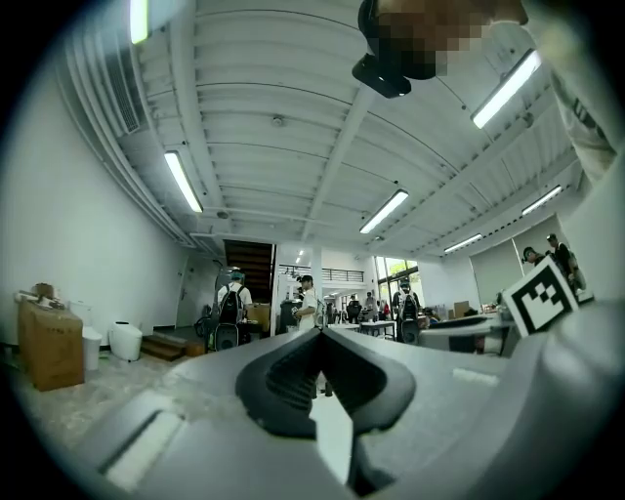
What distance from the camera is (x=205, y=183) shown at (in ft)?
5.715

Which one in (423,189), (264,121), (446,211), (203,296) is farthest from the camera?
(203,296)

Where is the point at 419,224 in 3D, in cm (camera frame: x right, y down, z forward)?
(230.7, -72.7, 294.9)

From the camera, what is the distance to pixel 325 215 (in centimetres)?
277.1

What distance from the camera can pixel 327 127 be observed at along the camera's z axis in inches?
50.65

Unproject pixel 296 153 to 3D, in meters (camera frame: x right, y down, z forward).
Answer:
(-0.259, -1.248, 1.590)

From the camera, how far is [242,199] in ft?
7.495

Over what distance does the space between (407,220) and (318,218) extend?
5.829ft

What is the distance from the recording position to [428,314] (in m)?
3.265

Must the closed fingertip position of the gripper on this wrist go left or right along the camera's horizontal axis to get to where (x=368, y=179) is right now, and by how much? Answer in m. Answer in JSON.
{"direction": "right", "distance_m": 0.728}

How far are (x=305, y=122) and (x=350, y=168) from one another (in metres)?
0.821

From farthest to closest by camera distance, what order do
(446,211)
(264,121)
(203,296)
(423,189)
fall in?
(203,296) → (446,211) → (423,189) → (264,121)

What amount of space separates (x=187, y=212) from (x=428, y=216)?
16.240ft

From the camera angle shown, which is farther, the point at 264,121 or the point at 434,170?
the point at 434,170

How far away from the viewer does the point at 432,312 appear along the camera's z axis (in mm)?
3168

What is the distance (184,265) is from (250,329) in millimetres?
2886

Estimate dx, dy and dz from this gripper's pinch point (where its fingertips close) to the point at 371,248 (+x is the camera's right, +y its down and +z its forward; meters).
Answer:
(1.419, -0.252, 3.686)

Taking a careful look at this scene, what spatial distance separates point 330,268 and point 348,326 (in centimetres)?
266.5

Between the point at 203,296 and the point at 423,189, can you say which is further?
the point at 203,296

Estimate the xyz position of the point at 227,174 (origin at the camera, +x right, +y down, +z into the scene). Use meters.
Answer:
(-1.291, -1.169, 1.769)

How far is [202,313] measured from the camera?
3635 millimetres

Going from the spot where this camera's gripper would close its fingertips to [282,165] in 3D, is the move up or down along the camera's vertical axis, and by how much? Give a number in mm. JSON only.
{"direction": "up", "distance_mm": 1240}

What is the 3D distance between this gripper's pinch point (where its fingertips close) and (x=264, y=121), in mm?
1900

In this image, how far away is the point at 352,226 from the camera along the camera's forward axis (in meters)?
3.133

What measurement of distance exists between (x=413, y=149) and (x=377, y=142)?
0.499m

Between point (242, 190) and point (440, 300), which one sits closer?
point (242, 190)

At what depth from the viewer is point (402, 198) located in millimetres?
1878
